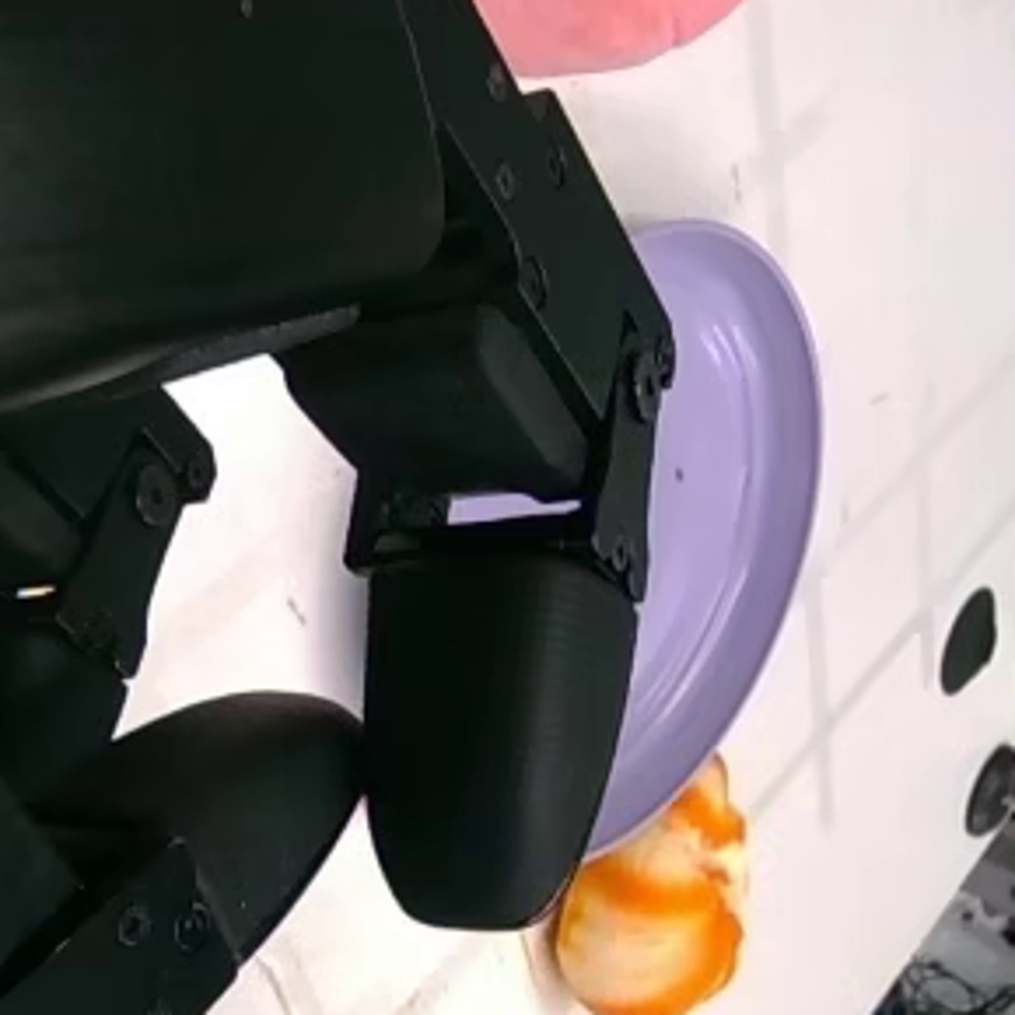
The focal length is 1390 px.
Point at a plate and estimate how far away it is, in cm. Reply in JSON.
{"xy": [719, 547], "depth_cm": 47.6}
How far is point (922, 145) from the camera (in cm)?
51.3
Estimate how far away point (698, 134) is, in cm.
41.0
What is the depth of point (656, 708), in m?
0.47
